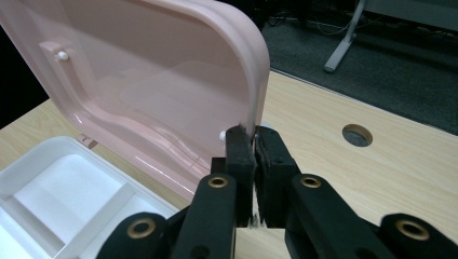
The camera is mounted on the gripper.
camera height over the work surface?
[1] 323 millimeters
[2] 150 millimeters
1

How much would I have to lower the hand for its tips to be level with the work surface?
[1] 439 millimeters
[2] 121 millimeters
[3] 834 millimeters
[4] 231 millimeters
4

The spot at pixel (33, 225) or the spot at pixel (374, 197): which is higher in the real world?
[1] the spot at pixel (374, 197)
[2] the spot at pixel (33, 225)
2

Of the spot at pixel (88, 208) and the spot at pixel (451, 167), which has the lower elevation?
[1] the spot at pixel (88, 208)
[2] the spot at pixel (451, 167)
2

